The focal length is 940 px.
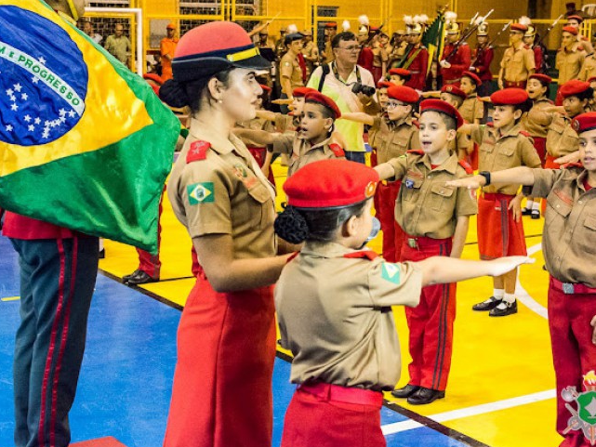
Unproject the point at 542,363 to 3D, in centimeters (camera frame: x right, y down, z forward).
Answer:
(165, 95, 638)

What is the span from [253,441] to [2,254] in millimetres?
6825

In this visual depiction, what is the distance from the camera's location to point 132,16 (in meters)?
17.9

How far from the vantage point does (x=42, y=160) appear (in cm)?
362

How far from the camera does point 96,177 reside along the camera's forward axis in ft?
12.3

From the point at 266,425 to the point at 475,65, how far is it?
1941cm

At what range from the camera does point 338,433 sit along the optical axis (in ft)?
9.91

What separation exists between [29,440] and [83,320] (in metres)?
0.55

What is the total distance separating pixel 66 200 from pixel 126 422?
6.42 ft

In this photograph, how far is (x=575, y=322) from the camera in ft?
15.3

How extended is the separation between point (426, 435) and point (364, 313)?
2319mm

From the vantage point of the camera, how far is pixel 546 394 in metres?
5.79

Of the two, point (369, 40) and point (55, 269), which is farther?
point (369, 40)

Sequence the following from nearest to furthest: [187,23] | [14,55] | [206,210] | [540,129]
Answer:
[206,210] → [14,55] → [540,129] → [187,23]

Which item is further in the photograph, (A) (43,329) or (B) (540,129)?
(B) (540,129)

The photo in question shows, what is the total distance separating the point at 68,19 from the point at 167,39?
50.4 feet

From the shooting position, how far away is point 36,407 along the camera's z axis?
12.7 ft

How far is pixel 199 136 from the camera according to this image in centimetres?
316

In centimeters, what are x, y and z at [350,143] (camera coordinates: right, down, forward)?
(54, -81, 956)

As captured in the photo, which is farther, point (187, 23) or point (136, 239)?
point (187, 23)

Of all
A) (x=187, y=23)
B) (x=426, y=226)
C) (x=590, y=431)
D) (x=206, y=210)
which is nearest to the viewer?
(x=206, y=210)

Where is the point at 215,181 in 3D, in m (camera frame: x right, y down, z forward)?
(-0.27, -0.13, 3.02)

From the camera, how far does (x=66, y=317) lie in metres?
3.85
